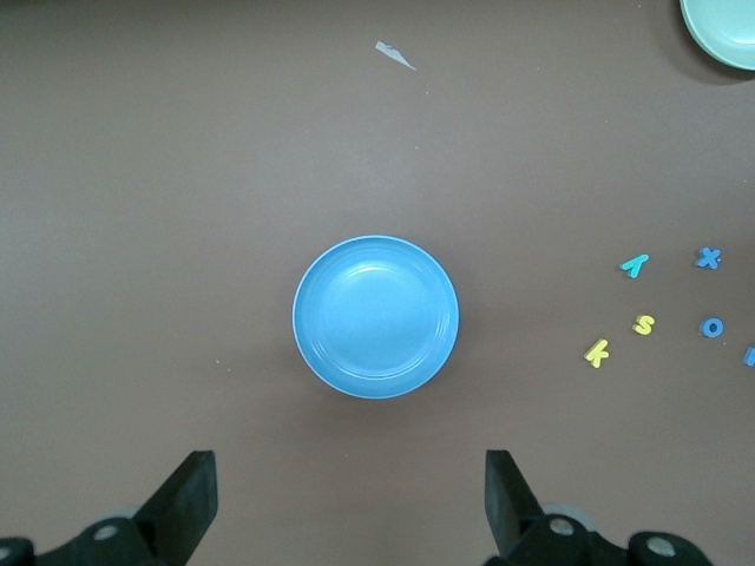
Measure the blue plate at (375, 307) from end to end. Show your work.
Real span ≈ 19.7 cm
Endpoints: (293, 317), (458, 317)
Apparent span = 458 - 293 = 165 px
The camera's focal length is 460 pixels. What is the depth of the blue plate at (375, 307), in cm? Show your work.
Depth = focal length * real span / apparent span = 460 * 19.7 / 165 = 54.9 cm
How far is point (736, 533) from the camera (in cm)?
60.5
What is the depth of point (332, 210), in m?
0.55
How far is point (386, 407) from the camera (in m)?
0.58
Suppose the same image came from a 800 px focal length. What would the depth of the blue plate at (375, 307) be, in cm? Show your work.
Depth = focal length * real span / apparent span = 800 * 19.7 / 165 = 95.5 cm
